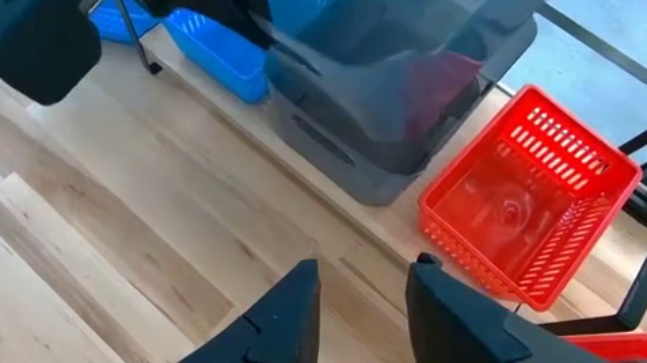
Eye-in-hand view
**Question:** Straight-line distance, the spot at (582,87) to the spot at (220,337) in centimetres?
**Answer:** 192.1

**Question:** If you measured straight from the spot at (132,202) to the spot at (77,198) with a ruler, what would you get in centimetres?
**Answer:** 4.7

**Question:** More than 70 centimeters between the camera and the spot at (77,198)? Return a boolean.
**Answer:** false

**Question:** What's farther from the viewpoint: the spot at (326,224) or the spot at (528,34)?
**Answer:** spot at (326,224)

